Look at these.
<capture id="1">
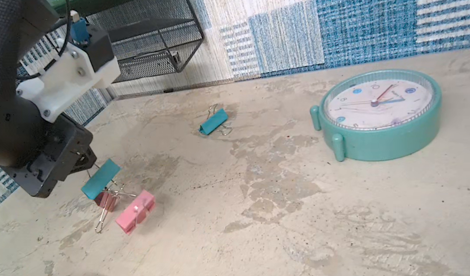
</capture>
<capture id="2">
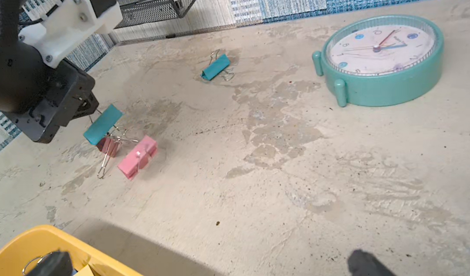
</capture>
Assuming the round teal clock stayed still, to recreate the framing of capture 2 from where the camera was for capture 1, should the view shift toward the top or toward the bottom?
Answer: Toward the bottom
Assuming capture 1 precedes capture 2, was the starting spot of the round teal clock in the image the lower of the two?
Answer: Yes
